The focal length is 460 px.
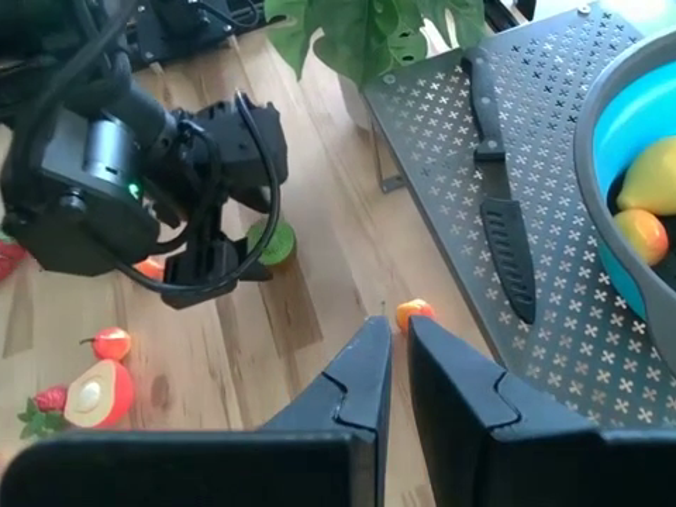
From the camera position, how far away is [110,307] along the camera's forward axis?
18.06 inches

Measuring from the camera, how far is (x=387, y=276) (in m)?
0.425

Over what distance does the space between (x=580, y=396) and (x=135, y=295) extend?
0.403 meters

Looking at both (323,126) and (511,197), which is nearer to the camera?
(511,197)

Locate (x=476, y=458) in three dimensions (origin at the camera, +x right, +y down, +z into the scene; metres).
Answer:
(0.019, 0.028, 0.061)

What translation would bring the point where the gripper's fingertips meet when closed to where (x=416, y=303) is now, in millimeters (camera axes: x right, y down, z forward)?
(50, 24, 274)

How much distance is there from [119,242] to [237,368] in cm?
19.8

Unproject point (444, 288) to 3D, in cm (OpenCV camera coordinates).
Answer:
(9.8, 3.2, 41.1)

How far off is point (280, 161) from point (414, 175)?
0.318ft

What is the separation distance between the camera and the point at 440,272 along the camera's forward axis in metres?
0.419

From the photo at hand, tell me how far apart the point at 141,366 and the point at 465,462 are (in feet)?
1.365

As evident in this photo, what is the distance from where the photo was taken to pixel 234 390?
1.308 ft

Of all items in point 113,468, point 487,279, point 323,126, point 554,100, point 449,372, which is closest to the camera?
point 113,468

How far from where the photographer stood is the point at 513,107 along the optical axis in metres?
0.318

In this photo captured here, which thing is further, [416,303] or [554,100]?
[416,303]

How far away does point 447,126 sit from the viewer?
32.4 centimetres

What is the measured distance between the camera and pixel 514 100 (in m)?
0.321

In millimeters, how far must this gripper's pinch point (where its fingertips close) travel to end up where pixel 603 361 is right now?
180

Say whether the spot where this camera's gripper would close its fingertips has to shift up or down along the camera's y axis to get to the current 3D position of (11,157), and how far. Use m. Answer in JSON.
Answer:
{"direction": "up", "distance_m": 0.062}

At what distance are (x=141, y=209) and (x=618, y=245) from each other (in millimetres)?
225

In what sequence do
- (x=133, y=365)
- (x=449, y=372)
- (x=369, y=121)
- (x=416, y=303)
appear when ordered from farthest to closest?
(x=369, y=121) > (x=133, y=365) > (x=416, y=303) > (x=449, y=372)

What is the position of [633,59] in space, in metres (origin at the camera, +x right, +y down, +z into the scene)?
(0.153, -0.100, 0.226)

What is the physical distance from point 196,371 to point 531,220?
1.014 feet

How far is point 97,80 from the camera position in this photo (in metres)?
0.235

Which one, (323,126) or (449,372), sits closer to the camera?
(449,372)

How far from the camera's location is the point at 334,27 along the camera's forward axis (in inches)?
12.98

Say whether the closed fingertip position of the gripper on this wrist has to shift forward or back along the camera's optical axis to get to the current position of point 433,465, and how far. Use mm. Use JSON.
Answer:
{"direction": "back", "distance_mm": 26}
